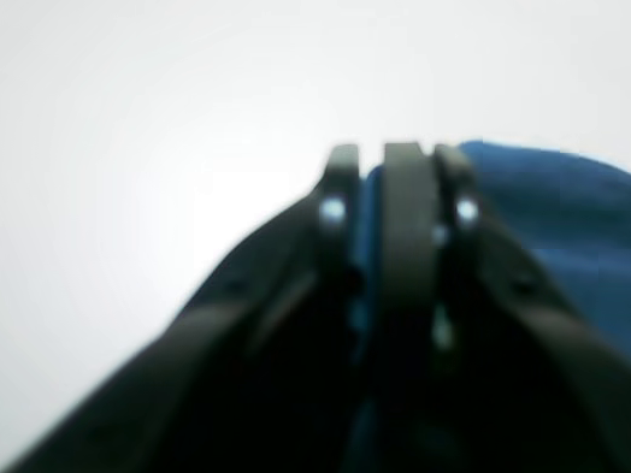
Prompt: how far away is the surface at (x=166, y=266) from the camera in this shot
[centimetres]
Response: From where the picture was taken, the surface at (x=166, y=266) is about 19.2 cm away.

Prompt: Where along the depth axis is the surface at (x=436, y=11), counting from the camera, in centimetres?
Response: From the lens, the surface at (x=436, y=11) is about 24.3 cm away.

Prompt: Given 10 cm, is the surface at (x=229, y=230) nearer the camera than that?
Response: no

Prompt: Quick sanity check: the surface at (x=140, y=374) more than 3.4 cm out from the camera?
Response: yes

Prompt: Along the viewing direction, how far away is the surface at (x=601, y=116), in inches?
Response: The estimated depth of the surface at (x=601, y=116) from the camera is 9.1 in.

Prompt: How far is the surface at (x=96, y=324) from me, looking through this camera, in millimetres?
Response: The camera sees the surface at (x=96, y=324) at a depth of 185 mm.

